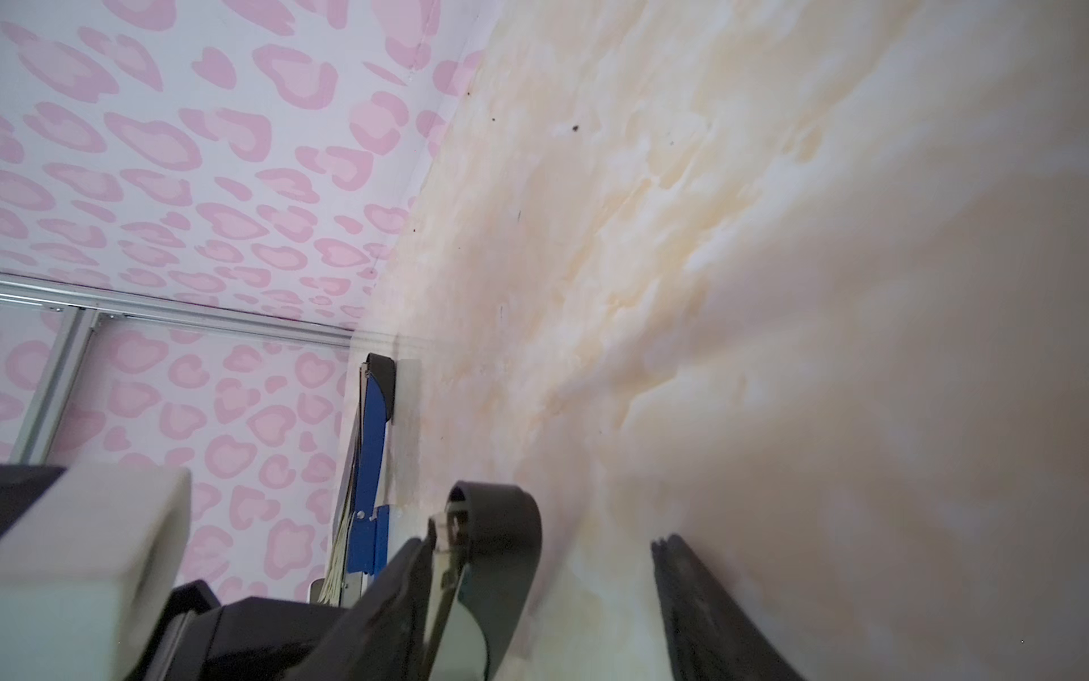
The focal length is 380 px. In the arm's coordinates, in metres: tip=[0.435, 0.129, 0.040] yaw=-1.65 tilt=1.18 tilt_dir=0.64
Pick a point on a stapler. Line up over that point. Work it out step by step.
Stapler: pixel (501, 530)
Spot straight below the gripper: (627, 544)
Offset right in the image: about -0.018 m
Offset up in the image: about 0.004 m
Image right, in the arm's axes = (cos(yaw), sin(yaw)) = (cos(-1.65), sin(-1.65)) = (-0.079, -0.997)
Image up, in the arm's axes = (-sin(yaw), cos(yaw)) = (0.997, -0.079)
Move = offset right * image right + offset up * image up = -0.018 * (-0.079, -0.997) + 0.004 * (0.997, -0.079) = (0.005, 0.018) m
New position = tip + move = (0.435, 0.129) + (0.005, 0.018) = (0.440, 0.147) m
Distance to move = sqrt(0.005^2 + 0.018^2) = 0.019 m
Lined up before moving (within 0.02 m)? 0.019 < 0.02, so yes
